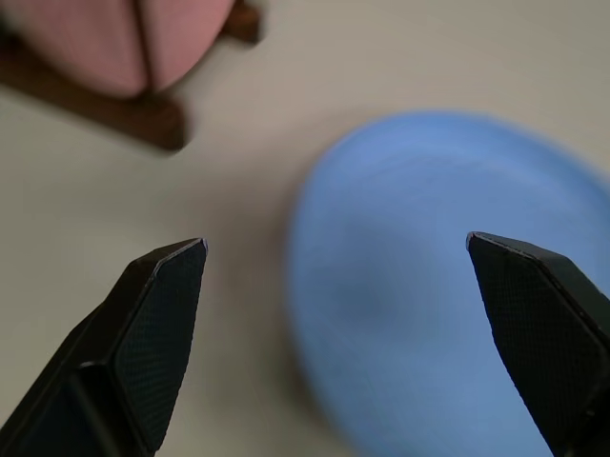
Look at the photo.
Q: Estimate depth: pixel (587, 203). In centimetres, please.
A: 20.8
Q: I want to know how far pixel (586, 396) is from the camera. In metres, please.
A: 0.061
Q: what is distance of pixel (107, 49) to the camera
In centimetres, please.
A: 14.2
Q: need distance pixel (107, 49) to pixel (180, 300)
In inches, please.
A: 4.5
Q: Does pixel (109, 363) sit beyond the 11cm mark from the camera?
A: no
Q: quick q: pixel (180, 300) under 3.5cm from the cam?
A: no
